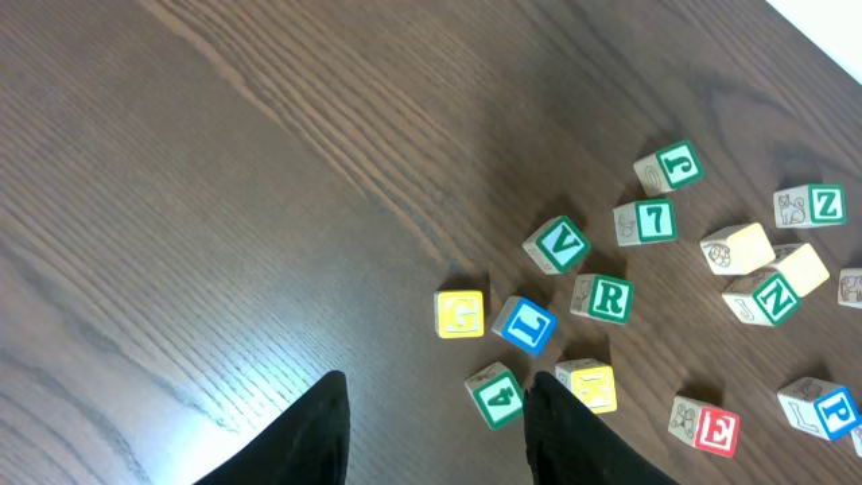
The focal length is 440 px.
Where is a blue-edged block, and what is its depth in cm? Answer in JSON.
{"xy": [525, 322], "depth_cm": 29.5}
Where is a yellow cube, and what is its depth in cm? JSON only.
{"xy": [459, 309], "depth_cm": 29.1}
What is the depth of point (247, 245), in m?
0.311
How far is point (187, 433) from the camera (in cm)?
29.7
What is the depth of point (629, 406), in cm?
32.7
